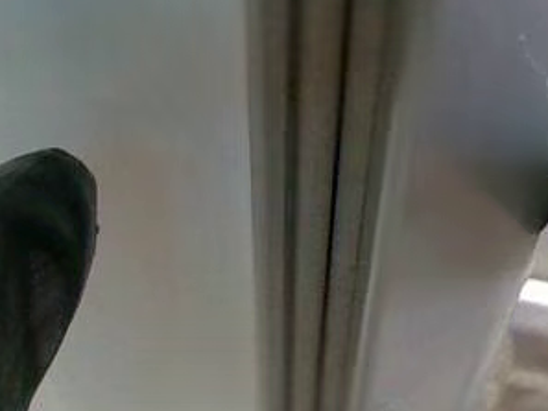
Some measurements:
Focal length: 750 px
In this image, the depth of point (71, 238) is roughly 8.9 cm.
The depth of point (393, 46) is 7.5 cm.
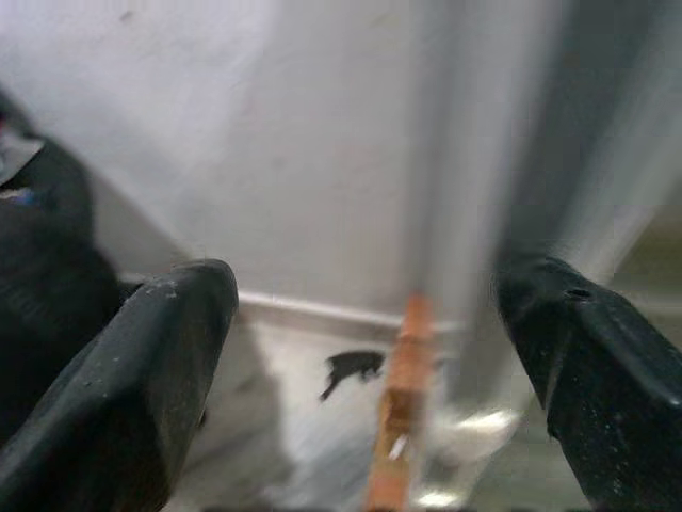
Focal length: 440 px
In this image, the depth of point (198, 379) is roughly 7.7 cm.
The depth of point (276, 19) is 50.5 cm.
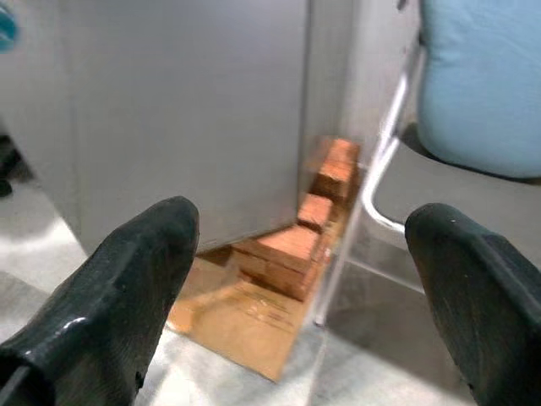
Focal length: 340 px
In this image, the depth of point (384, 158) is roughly 65.3 cm.
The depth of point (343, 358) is 77.9 cm.
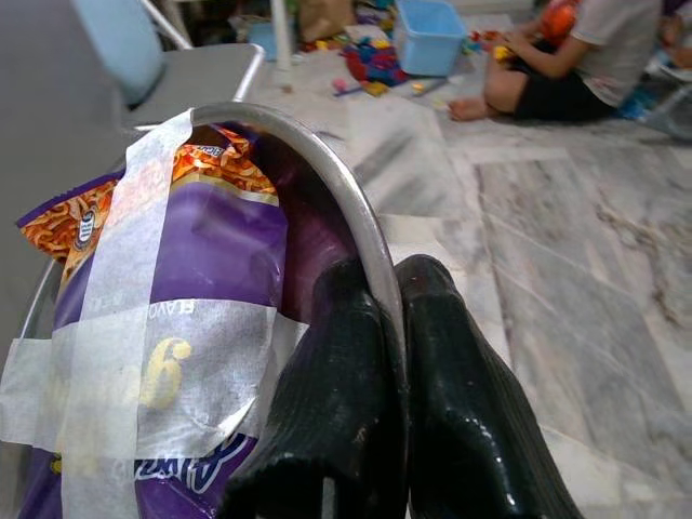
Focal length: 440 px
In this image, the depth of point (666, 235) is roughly 111.4 cm.
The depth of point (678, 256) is 106.9 cm.
